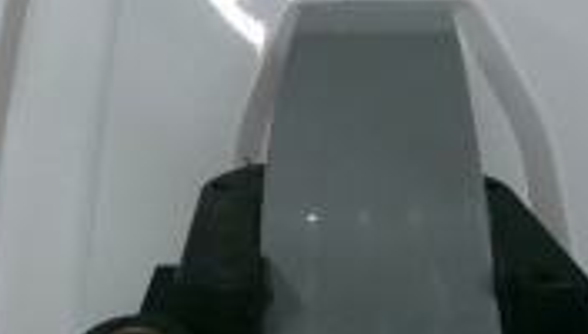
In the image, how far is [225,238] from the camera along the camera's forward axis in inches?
3.40

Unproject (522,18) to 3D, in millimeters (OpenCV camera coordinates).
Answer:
(60, -39, 191)

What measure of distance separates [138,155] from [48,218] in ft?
0.086

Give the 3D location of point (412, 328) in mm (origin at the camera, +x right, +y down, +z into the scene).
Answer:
(13, 18, 80)

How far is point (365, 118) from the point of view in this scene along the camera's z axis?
0.099 meters

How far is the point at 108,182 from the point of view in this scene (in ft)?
0.581

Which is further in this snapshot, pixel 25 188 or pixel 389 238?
pixel 25 188

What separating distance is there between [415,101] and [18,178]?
0.113 m

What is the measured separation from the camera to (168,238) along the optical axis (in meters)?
0.171

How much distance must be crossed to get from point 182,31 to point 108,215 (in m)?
0.054

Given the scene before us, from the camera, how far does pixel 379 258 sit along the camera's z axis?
0.084 m

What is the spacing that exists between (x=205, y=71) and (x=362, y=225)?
11.2cm

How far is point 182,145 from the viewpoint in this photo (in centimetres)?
18.1

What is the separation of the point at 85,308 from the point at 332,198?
0.315ft

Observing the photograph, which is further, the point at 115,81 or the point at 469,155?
the point at 115,81

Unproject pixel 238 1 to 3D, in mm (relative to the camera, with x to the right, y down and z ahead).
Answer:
(-15, -45, 197)

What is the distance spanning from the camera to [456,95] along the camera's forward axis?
10.3cm

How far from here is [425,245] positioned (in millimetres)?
84

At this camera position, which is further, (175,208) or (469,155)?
(175,208)

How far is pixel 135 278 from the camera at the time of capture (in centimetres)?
16.7
